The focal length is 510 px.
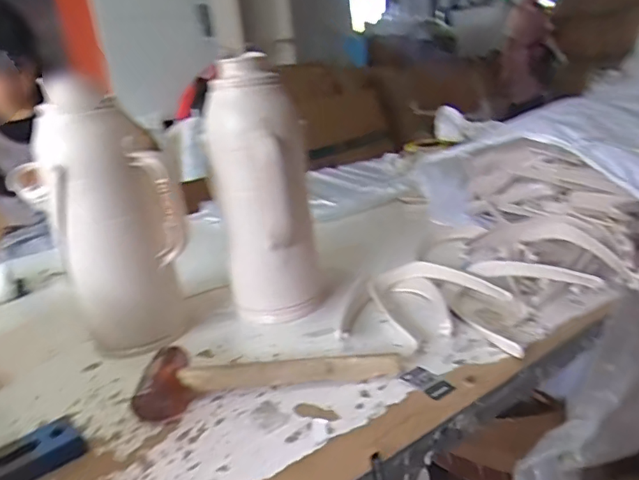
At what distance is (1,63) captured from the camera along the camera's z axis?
1190 mm

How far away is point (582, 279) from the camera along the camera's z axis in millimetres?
667

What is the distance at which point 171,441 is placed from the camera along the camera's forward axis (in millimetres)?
526

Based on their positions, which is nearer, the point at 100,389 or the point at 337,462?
the point at 337,462

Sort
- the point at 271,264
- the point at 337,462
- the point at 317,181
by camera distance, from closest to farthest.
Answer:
1. the point at 337,462
2. the point at 271,264
3. the point at 317,181

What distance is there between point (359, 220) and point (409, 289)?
0.46 m

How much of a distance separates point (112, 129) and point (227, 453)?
1.350 ft

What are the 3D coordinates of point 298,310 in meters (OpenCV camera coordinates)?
(-0.030, 0.103, 0.754)

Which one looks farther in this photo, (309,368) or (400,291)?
(400,291)

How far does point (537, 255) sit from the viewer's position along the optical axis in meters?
0.71

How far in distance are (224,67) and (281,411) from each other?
1.469 feet

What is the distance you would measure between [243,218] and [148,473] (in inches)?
13.24

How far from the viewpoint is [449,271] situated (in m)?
0.77

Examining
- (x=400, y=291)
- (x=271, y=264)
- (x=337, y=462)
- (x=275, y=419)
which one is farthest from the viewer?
(x=400, y=291)

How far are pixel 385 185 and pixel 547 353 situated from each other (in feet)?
2.58

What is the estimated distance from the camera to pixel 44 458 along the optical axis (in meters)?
0.51

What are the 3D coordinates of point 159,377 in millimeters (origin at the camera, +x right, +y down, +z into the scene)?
(-172, 149, 558)

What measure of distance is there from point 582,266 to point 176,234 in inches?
22.59

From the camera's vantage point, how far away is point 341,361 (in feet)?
1.89

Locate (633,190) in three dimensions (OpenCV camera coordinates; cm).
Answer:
(51.5, -8.1, 83.5)

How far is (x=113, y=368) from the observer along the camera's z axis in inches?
27.10

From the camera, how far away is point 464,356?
0.61m

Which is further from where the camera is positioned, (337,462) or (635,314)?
(635,314)
